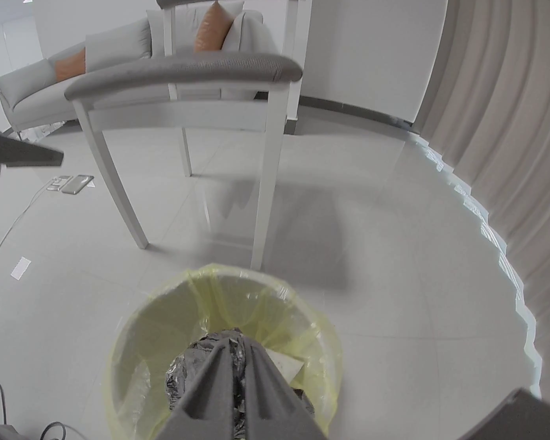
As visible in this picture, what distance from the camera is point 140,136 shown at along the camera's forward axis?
1.021 meters

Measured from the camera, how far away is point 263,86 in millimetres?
222

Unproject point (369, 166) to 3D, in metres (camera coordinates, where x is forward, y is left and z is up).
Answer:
(1.033, -0.497, 0.280)

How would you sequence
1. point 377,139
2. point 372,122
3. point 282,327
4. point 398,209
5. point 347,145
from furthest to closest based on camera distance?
point 372,122, point 377,139, point 347,145, point 398,209, point 282,327

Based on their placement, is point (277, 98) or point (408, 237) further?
point (408, 237)

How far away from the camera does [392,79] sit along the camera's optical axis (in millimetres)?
1435

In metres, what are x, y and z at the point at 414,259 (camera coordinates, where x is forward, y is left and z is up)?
(0.625, -0.472, -0.121)

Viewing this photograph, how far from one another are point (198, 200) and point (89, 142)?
1.373 ft

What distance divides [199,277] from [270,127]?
217 millimetres

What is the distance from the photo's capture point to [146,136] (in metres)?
1.022

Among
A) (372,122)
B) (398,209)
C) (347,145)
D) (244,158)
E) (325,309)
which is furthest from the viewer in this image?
(372,122)

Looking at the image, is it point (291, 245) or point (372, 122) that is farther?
point (372, 122)

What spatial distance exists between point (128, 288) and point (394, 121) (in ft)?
7.275

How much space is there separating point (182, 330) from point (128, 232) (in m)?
0.468

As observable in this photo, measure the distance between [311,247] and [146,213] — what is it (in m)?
0.547

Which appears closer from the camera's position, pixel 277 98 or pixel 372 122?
pixel 277 98

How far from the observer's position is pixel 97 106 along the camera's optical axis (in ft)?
0.793

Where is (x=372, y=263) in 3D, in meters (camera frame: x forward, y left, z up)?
(0.585, -0.294, -0.124)

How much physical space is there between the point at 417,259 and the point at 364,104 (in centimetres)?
152.0

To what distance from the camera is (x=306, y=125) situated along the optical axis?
1.320 m

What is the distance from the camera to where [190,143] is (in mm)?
987

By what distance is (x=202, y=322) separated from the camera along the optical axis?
249 mm

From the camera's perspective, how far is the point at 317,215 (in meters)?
0.696
